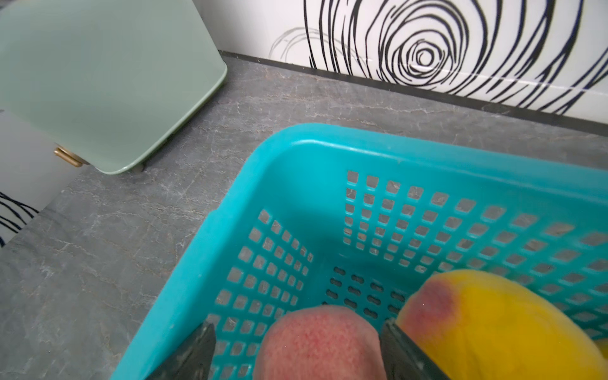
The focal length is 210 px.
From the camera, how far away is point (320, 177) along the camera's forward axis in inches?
5.07

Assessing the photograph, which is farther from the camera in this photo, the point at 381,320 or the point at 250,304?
the point at 381,320

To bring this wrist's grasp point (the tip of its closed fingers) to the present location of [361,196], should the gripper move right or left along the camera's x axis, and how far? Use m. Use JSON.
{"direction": "right", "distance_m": 0.037}

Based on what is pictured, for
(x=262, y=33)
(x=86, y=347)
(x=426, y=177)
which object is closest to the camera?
(x=426, y=177)

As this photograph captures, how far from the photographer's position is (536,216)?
88mm

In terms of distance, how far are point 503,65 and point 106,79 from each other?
415 mm

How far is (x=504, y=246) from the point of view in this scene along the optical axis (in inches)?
4.08

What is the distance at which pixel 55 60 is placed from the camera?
0.632 ft

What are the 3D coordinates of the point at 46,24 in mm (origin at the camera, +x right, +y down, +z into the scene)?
(-214, -131, 181)

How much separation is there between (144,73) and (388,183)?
0.288m

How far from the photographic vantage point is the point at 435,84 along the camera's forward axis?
0.877ft

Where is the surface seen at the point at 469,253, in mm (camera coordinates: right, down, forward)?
(94, 33, 116)

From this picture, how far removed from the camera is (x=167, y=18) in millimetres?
243

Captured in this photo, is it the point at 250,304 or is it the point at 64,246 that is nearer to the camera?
the point at 250,304

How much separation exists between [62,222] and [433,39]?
0.513 metres

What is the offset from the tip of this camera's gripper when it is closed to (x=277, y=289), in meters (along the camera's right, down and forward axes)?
(-0.014, 0.013, 0.049)

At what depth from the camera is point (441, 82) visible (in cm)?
26.2

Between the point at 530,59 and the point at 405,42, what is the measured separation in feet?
0.388

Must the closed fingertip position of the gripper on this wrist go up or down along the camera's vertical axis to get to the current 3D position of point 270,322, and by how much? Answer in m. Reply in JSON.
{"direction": "down", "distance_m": 0.028}

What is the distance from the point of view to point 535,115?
8.73 inches

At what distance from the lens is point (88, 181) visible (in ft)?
1.031

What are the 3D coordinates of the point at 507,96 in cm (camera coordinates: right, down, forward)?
(23.3, -9.6, 23.5)

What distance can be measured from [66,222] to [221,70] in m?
0.288

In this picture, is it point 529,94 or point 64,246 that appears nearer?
point 529,94

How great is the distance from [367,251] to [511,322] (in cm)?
8.2

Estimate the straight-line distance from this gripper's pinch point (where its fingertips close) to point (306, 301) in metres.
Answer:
0.076

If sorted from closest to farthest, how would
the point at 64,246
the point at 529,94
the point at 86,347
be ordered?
1. the point at 86,347
2. the point at 529,94
3. the point at 64,246
